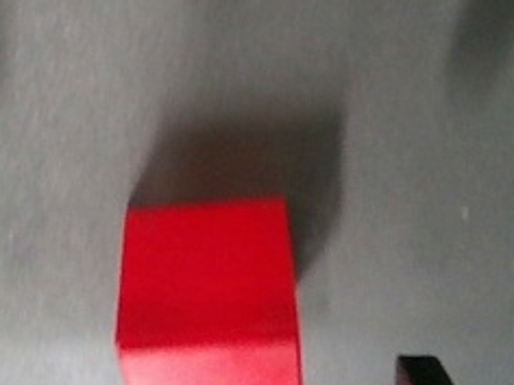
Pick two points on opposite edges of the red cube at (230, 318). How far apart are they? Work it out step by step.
Physical size ≈ 3.4 cm
Edges: (119, 327), (297, 314)
Size in the image = √((297 - 119)² + (327 - 314)²) = 178 px
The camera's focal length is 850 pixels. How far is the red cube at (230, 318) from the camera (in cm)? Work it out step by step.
Depth = focal length · physical size / size in the image = 850 · 3.4 / 178 = 16.2 cm
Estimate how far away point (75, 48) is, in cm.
15.9
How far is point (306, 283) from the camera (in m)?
0.200
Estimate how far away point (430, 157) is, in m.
0.175
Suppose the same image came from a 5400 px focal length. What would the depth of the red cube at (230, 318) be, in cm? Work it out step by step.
Depth = focal length · physical size / size in the image = 5400 · 3.4 / 178 = 103.1 cm
